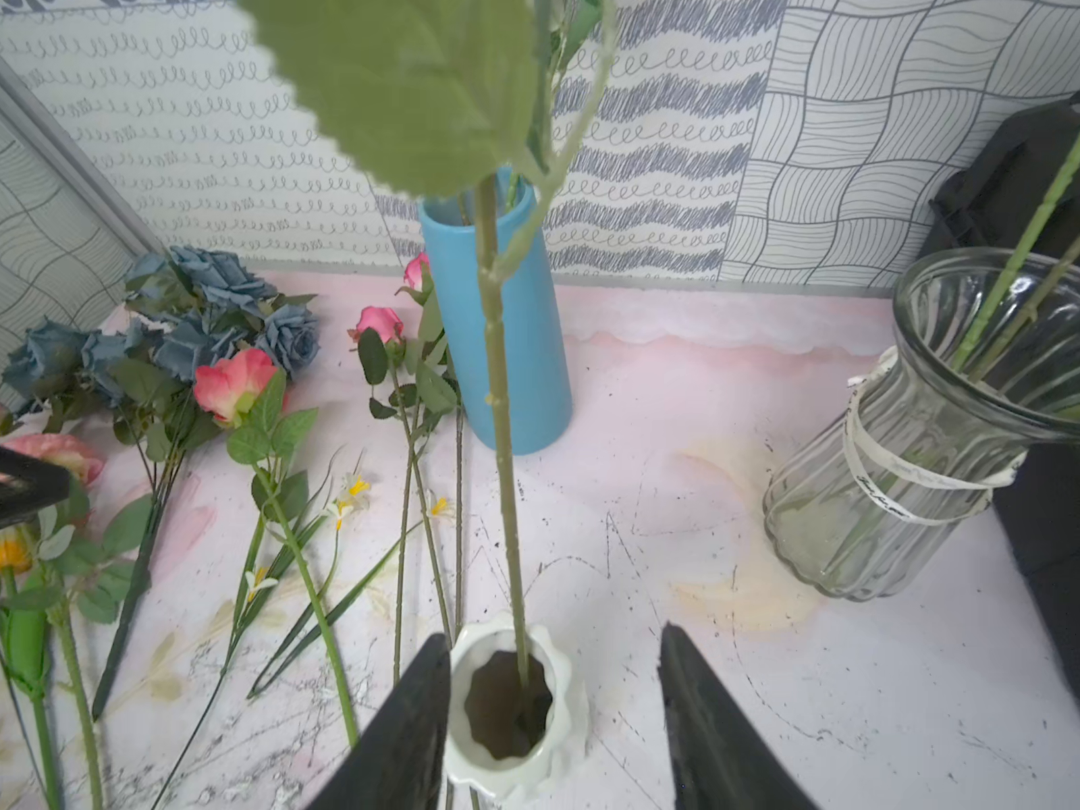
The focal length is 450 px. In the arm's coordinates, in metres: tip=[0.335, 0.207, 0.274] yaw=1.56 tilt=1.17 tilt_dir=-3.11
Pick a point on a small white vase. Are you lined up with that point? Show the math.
Small white vase: at (508, 780)
Where the gripper would land if lowered straight down: (571, 712)
Error right in the picture: about -0.021 m
Error up in the picture: about -0.017 m
Picture right, in the arm's axes = (cos(yaw), sin(yaw)) = (cos(1.56), sin(1.56)) = (0.011, 1.000)
Picture up, in the arm's axes = (-sin(yaw), cos(yaw)) = (-1.000, 0.011)
Move = error right * picture right + error up * picture up = -0.021 * (0.011, 1.000) + (-0.017) * (-1.000, 0.011) = (0.017, -0.021) m
Target = tip + move = (0.335, 0.207) + (0.017, -0.021) = (0.352, 0.186) m
Distance to move = sqrt(0.017^2 + (-0.021)^2) = 0.027 m
Lined up (within 0.02 m)? 0.027 >= 0.02, so no
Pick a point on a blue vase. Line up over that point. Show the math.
Blue vase: at (530, 316)
Where the gripper would land if lowered straight down: (571, 712)
Error right in the picture: about -0.024 m
Error up in the picture: about 0.213 m
Picture right, in the arm's axes = (cos(yaw), sin(yaw)) = (cos(1.56), sin(1.56)) = (0.011, 1.000)
Picture up, in the arm's axes = (-sin(yaw), cos(yaw)) = (-1.000, 0.011)
Move = error right * picture right + error up * picture up = -0.024 * (0.011, 1.000) + 0.213 * (-1.000, 0.011) = (-0.213, -0.022) m
Target = tip + move = (0.335, 0.207) + (-0.213, -0.022) = (0.122, 0.185) m
Distance to move = sqrt((-0.213)^2 + (-0.022)^2) = 0.214 m
Lined up before moving (within 0.02 m)? 0.214 >= 0.02, so no
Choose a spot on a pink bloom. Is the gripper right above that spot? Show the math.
Pink bloom: at (233, 381)
Where the gripper would land if lowered straight down: (571, 712)
Error right in the picture: about -0.315 m
Error up in the picture: about 0.255 m
Picture right, in the arm's axes = (cos(yaw), sin(yaw)) = (cos(1.56), sin(1.56)) = (0.011, 1.000)
Picture up, in the arm's axes = (-sin(yaw), cos(yaw)) = (-1.000, 0.011)
Move = error right * picture right + error up * picture up = -0.315 * (0.011, 1.000) + 0.255 * (-1.000, 0.011) = (-0.258, -0.312) m
Target = tip + move = (0.335, 0.207) + (-0.258, -0.312) = (0.077, -0.105) m
Distance to move = sqrt((-0.258)^2 + (-0.312)^2) = 0.405 m
Lined up (within 0.02 m)? 0.405 >= 0.02, so no
